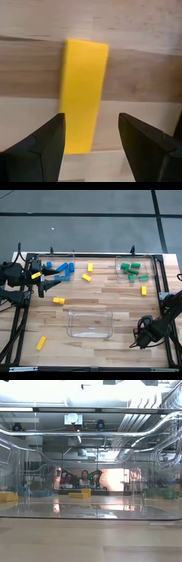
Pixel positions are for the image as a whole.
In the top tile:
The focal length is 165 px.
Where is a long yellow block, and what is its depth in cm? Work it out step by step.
Position in the image: (82, 86)
Edges: (60, 94), (99, 101)
Size in pixels = √((99 − 60)² + (101 − 94)²) = 40 px
Real size ≈ 3.3 cm
Depth = focal length × real size ÷ size in pixels = 165 × 3.3 ÷ 40 = 13.6 cm
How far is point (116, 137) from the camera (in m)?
0.160
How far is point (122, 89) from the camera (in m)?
0.142
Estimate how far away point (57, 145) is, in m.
0.081
